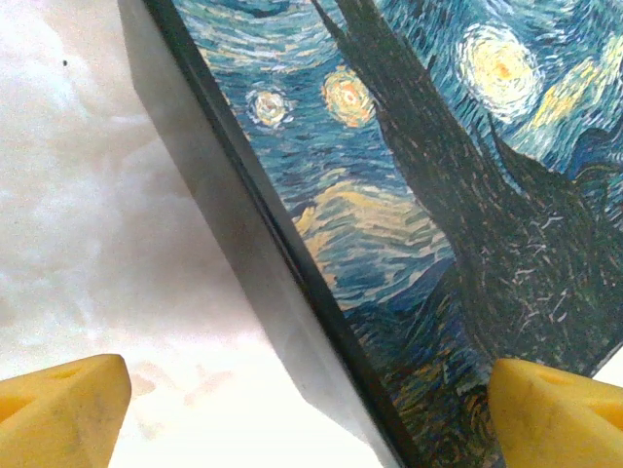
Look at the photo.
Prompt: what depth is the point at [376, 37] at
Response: 101 mm

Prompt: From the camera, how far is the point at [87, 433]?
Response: 79 mm

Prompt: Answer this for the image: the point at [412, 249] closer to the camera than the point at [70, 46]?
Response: yes

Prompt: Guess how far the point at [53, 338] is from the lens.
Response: 139 mm

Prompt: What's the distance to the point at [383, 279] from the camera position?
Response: 90 mm

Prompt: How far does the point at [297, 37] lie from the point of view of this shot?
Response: 94 mm

